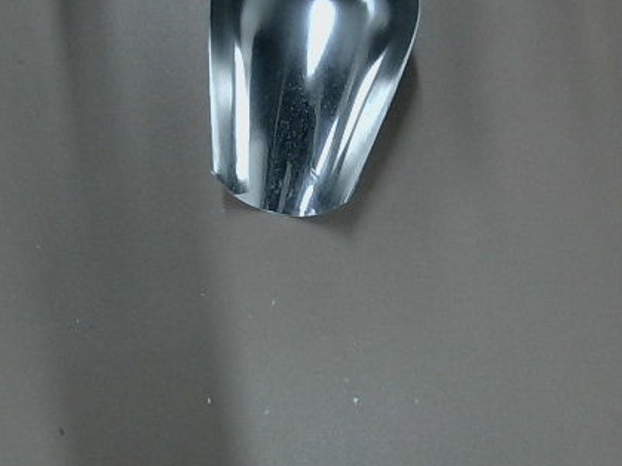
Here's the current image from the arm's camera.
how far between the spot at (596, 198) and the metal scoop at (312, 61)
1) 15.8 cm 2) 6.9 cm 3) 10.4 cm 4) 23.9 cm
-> 1
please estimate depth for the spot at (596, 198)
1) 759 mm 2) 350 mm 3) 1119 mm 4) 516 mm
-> 2
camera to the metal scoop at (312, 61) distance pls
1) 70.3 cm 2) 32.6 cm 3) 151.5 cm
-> 2
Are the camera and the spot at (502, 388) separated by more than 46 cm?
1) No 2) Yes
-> 1
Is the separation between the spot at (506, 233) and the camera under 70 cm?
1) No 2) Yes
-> 2
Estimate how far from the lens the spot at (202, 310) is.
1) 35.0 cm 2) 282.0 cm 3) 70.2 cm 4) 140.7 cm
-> 1
